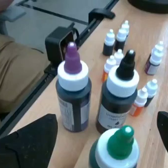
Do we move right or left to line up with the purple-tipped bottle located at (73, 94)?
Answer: left
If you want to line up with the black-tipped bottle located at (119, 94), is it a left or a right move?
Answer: right
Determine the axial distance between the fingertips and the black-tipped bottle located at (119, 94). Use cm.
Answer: 3.6
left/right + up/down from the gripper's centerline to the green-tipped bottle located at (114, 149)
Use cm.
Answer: right by 0.2, then down by 0.8
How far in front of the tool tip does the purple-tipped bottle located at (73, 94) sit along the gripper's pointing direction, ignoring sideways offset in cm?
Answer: 4.2
